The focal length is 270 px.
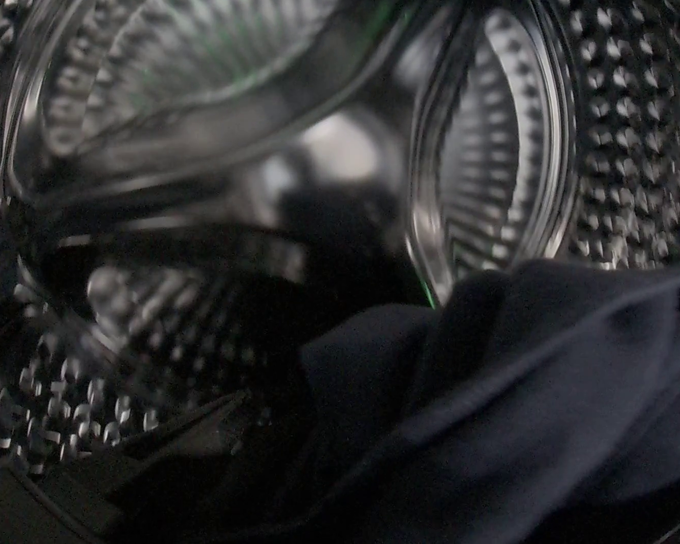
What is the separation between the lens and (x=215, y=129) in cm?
12.6

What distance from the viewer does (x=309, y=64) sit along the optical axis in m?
0.12

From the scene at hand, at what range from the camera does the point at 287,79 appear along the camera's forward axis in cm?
12.2

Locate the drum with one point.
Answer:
(218, 43)

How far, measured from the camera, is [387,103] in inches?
5.32

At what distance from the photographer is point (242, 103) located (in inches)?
4.89

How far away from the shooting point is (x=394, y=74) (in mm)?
128

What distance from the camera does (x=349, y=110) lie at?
13.3cm

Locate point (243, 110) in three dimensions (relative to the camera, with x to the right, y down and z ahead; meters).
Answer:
(-0.054, -0.085, 0.125)

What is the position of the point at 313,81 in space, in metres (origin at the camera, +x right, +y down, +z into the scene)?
(-0.017, -0.102, 0.123)

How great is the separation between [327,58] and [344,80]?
16mm

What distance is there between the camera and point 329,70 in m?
0.12

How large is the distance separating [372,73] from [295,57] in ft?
0.14
